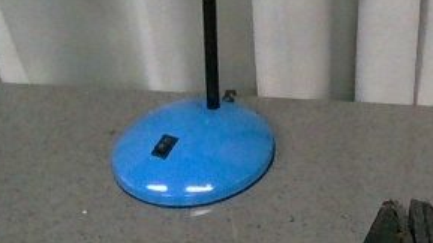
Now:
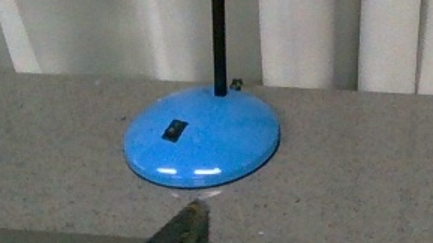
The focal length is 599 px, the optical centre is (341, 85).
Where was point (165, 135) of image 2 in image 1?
[155, 151]
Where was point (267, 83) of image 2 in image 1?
[261, 94]
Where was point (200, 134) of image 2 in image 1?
[191, 149]
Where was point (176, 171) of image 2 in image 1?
[166, 189]
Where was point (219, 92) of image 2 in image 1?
[211, 104]
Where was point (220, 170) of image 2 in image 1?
[213, 187]
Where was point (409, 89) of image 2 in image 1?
[408, 100]
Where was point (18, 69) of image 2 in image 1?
[4, 79]
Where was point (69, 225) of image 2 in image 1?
out of view
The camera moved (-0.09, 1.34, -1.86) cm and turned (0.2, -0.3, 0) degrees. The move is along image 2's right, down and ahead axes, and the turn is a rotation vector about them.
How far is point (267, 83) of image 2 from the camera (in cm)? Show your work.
Same point in image 1: (261, 94)
Lens distortion: small
With the camera's turn undone = (261, 94) rotated by (-0.2, 0.3, 0) degrees = (264, 96)
Parallax in y = 96 − 83 = 13 px
Pixels from centre = 96 − 85 = 11 px
Depth = (focal length × move down − pixels from centre × move ahead) ÷ parallax = (599 × 1.34 − 11 × (-1.86)) ÷ 13 = (802.66 − (-20.46)) ÷ 13 = 823.12 ÷ 13 = 63.3 cm
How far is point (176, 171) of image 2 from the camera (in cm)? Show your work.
Same point in image 1: (166, 189)
Lens distortion: small
With the camera's turn undone = (166, 189) rotated by (-0.2, 0.3, 0) degrees = (169, 191)
Parallax in y = 191 − 171 = 20 px
Pixels from centre = 191 − 85 = 106 px
Depth = (focal length × move down − pixels from centre × move ahead) ÷ parallax = (599 × 1.34 − 106 × (-1.86)) ÷ 20 = (802.66 − (-197.16)) ÷ 20 = 999.82 ÷ 20 = 50.0 cm
